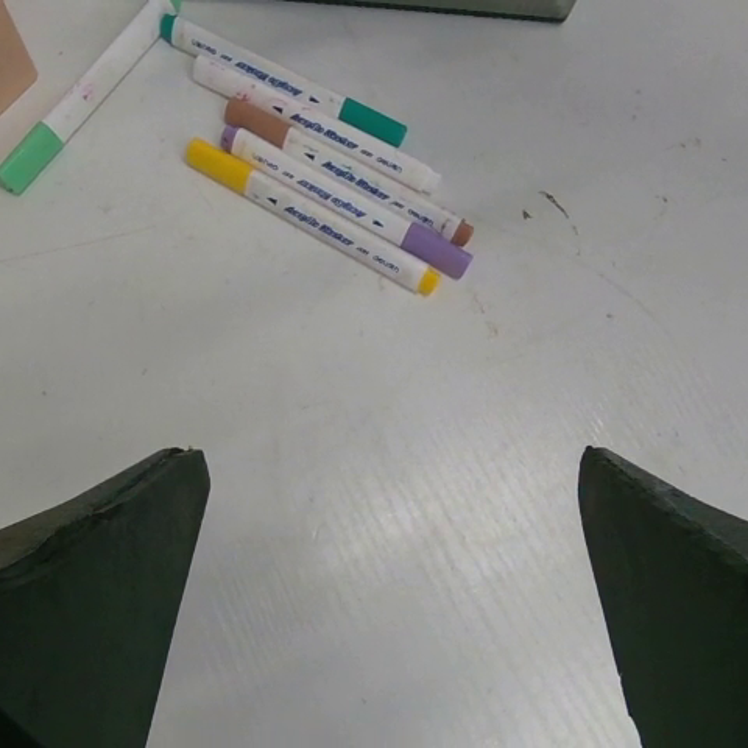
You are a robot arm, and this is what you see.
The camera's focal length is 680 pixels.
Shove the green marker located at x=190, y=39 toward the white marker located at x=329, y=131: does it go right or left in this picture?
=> right
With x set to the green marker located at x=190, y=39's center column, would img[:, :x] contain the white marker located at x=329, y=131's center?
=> no
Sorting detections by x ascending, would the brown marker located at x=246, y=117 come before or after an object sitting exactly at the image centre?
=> before
